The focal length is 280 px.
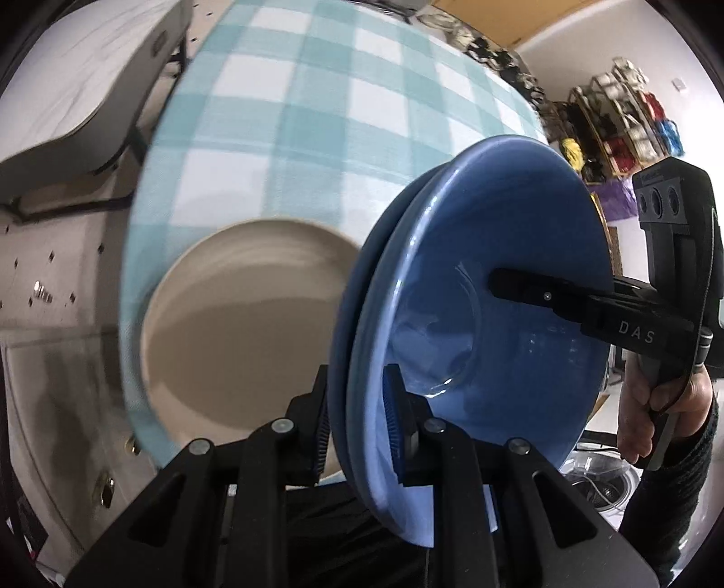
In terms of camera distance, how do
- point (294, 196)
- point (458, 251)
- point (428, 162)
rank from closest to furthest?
point (458, 251), point (294, 196), point (428, 162)

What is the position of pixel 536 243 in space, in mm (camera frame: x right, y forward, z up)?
(98, 131, 32)

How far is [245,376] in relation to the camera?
176 mm

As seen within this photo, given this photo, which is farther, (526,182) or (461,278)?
(461,278)

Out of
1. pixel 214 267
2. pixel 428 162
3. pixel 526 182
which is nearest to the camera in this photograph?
pixel 526 182

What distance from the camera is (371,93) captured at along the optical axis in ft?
0.800

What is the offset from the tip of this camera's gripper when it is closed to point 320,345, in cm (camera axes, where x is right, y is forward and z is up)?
(-2.9, 6.9, 0.1)

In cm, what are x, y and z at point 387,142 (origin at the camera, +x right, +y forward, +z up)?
(2.7, 24.6, 15.8)

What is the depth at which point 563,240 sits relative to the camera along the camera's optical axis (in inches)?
4.78

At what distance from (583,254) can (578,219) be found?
22 millimetres

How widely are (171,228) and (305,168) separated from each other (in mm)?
117

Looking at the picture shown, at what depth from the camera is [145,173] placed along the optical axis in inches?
5.91

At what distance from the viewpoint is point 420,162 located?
0.262 metres

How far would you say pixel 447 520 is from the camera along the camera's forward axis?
42 mm

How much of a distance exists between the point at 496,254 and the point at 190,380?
209 mm

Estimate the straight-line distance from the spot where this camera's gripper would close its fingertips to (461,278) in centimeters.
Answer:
7.6

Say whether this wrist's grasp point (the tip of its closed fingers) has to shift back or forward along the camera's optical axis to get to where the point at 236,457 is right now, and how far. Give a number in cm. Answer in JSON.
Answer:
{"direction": "back", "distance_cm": 6.5}

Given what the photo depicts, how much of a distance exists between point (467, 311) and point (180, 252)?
0.636ft

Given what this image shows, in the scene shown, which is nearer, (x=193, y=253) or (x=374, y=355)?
(x=374, y=355)

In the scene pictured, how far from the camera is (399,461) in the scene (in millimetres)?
69

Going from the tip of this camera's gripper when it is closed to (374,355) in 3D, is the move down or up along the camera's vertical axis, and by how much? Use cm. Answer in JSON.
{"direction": "up", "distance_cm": 2.2}

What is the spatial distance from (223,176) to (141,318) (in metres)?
0.121

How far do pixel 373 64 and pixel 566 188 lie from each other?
0.293 m

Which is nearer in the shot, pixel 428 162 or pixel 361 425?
pixel 361 425

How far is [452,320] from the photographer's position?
15.3cm

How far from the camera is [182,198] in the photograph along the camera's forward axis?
0.540ft

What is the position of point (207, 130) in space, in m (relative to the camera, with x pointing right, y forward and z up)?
(-0.126, 0.172, 0.140)
